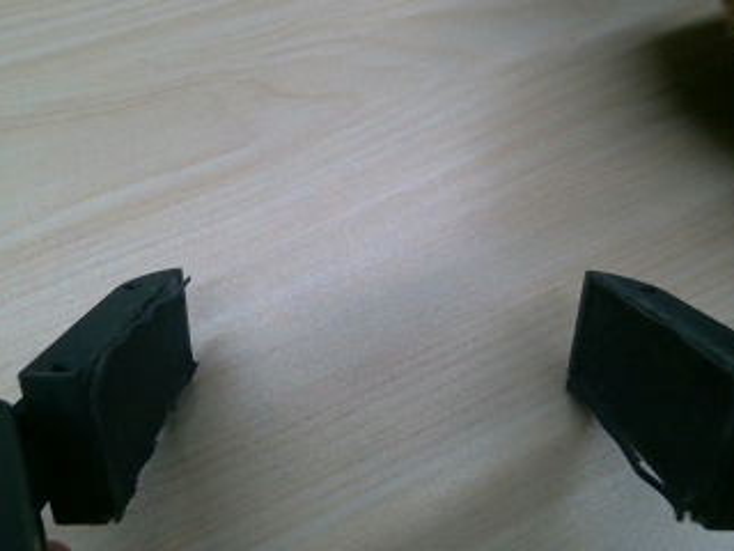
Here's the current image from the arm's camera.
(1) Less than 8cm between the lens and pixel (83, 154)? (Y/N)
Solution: N
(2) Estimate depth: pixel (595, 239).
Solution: 12.3cm
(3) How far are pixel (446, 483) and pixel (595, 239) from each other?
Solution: 6.8cm
